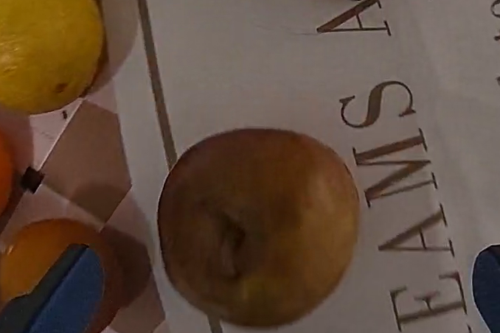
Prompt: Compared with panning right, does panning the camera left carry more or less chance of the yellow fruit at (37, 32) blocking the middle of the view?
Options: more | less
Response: more

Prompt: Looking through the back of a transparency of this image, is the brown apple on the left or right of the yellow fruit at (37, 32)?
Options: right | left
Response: left

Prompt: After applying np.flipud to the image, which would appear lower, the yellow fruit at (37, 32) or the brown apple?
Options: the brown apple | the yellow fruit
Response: the yellow fruit

